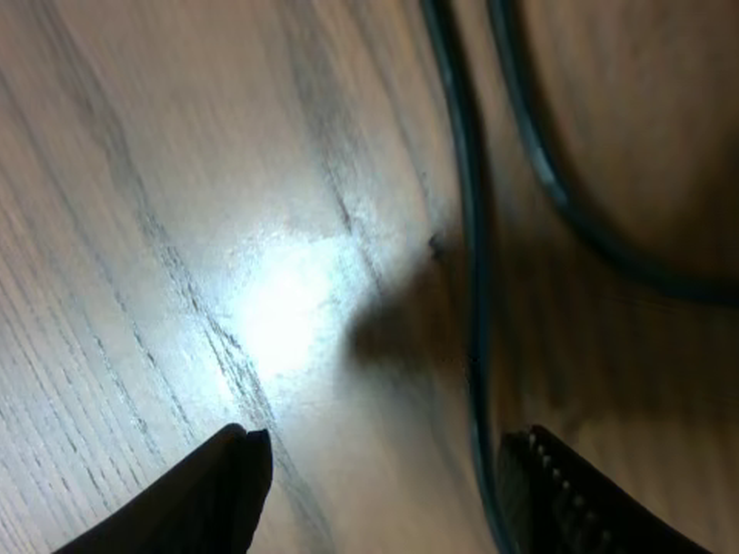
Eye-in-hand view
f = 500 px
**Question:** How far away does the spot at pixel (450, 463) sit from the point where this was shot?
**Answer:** Somewhere near 12 centimeters.

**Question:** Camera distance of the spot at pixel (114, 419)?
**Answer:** About 14 centimeters.

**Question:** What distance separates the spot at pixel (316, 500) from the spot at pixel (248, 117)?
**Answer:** The distance is about 10 centimeters.

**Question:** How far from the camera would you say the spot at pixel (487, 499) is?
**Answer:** 12 centimeters.

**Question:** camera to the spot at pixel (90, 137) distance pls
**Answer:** I'd estimate 12 centimeters.

